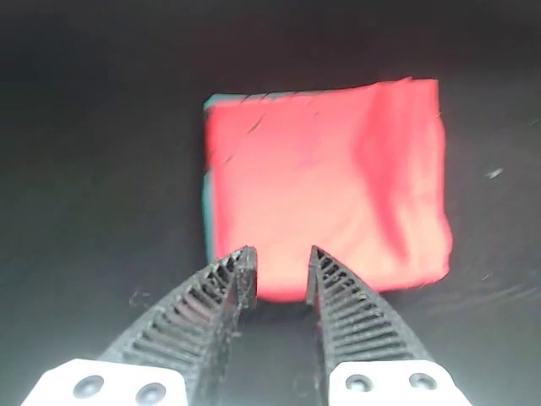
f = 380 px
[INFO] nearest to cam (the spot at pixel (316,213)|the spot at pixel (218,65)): The spot at pixel (316,213).
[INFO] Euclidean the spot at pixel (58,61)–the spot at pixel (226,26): 143 mm.
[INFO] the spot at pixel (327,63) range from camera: 332 mm.
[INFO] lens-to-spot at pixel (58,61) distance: 324 mm.
